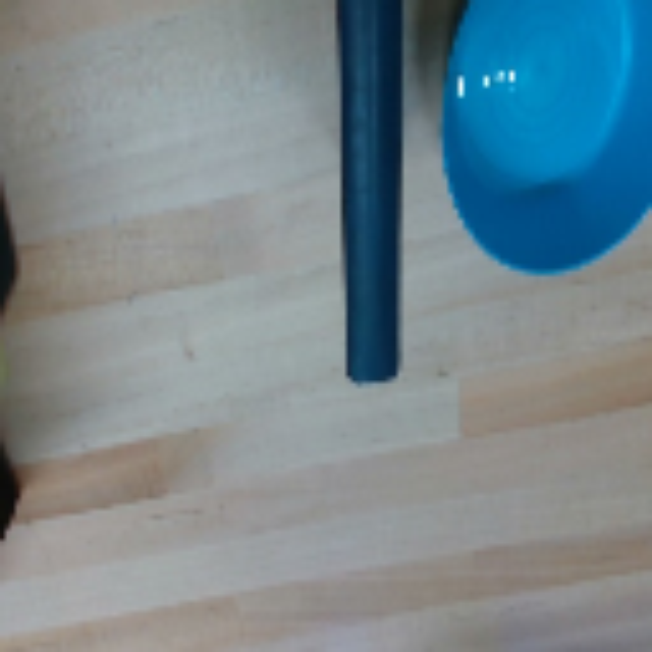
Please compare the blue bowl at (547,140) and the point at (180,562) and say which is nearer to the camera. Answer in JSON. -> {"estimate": "blue bowl at (547,140)"}
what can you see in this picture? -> a light wooden surface with a long dark blue rod-like object and a bright blue rounded dish near the top, plus some black shapes at the left edge.
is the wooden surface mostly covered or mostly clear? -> mostly clear
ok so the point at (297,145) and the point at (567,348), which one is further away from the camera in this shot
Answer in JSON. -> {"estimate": "point at (567,348)"}
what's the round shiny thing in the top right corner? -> a blue bowl or dish
